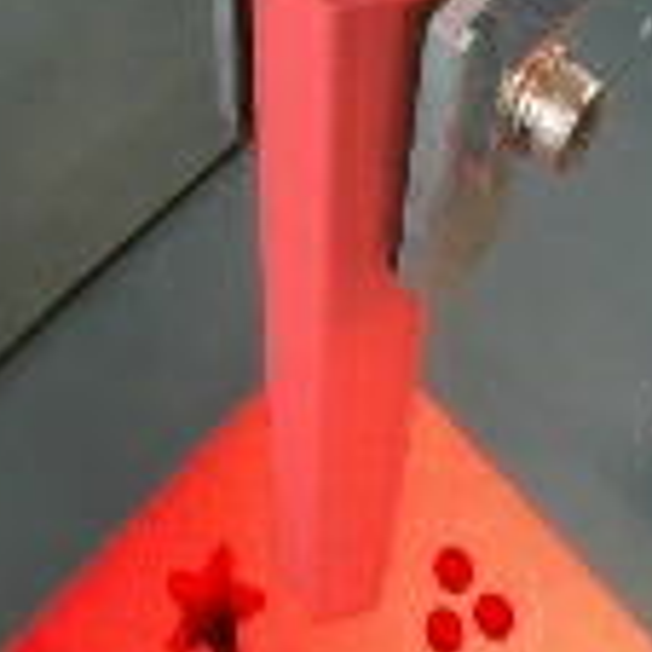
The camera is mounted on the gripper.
Of the long red-pink rod seen at x=343, y=239 and the spot at pixel x=83, y=124, which is a longer way from the camera?
Answer: spot at pixel x=83, y=124
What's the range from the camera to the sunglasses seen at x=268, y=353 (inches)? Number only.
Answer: no sunglasses in this image
